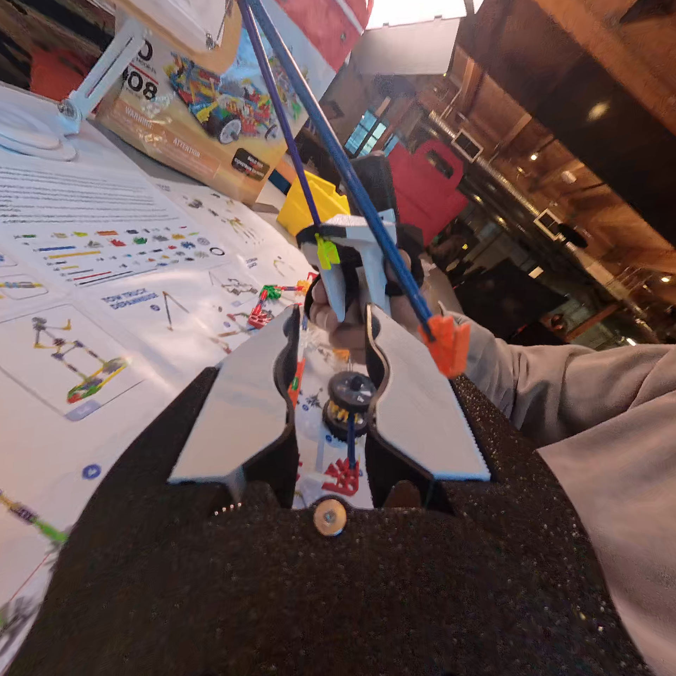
Prompt: So how far away from us is pixel (x=130, y=598) in this picture, in metres?
Response: 0.043 m

Prompt: Compare the depth of pixel (x=564, y=169) and pixel (x=657, y=655); which is closer to the camera?
Response: pixel (x=657, y=655)

Prompt: If I drew a straight line from pixel (x=586, y=426) to pixel (x=657, y=655), how long would it be, in metres?
Response: 0.205 m

